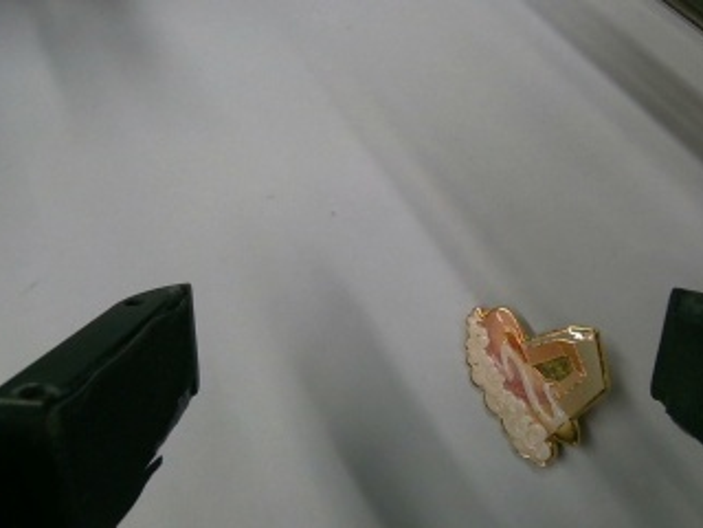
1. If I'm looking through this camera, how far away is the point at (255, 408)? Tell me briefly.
From the viewpoint of this photo, the point at (255, 408) is 0.132 m away.
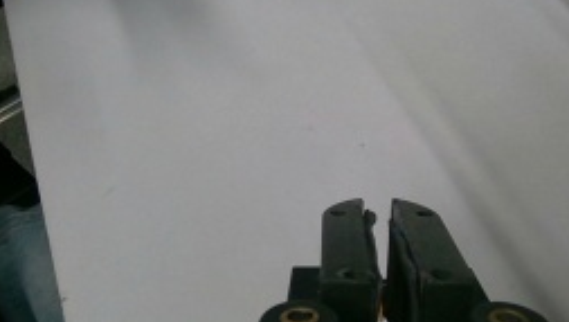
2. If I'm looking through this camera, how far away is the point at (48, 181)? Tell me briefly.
From the viewpoint of this photo, the point at (48, 181) is 0.225 m away.
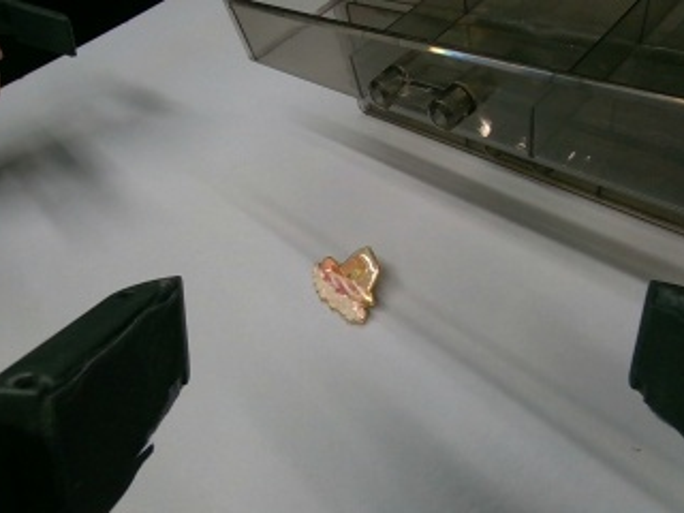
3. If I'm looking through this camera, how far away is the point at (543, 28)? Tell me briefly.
From the viewpoint of this photo, the point at (543, 28) is 0.180 m away.
